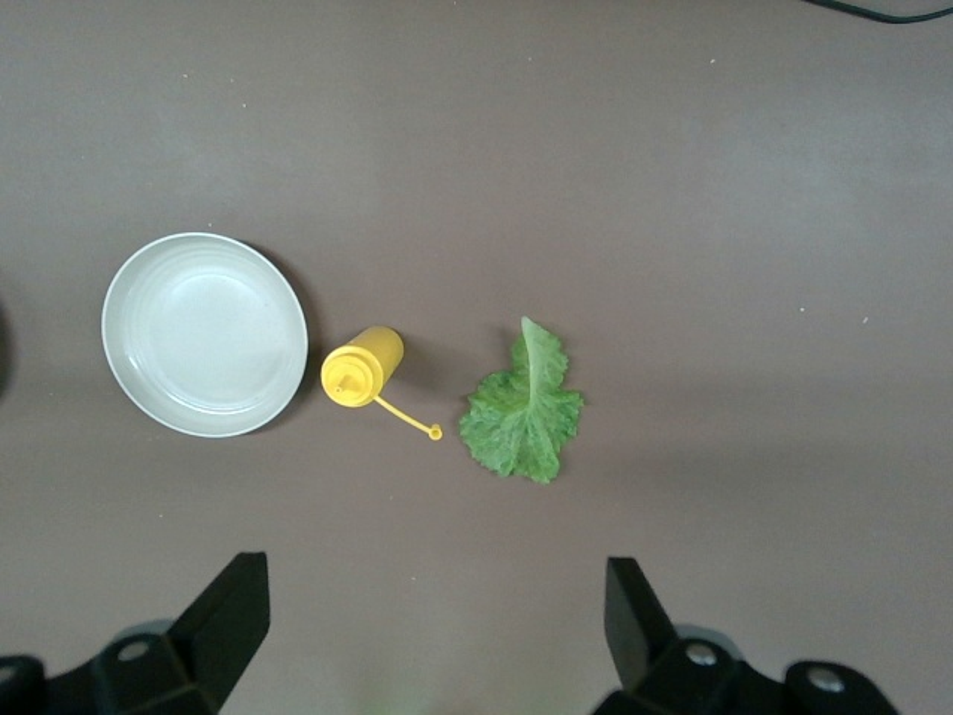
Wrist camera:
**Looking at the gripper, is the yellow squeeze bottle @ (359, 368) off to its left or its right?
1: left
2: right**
1

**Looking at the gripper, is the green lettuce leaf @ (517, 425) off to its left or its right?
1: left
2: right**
2

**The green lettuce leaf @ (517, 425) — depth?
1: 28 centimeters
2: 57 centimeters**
2

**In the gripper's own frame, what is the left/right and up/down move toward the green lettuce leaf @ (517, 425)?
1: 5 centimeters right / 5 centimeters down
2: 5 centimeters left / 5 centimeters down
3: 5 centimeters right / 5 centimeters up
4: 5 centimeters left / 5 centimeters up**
1

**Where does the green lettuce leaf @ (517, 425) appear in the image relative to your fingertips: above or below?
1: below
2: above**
2

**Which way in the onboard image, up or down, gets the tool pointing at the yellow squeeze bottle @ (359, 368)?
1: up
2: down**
1

